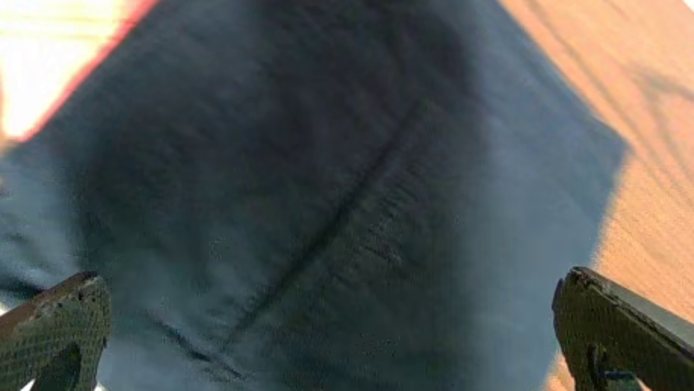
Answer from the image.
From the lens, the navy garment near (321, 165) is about 21.6cm away.
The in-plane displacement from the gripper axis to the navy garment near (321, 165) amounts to 0.5cm left and 4.0cm down.
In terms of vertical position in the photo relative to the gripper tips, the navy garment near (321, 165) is further up.
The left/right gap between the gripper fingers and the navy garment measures 0.5cm left.
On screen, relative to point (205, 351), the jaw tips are higher.
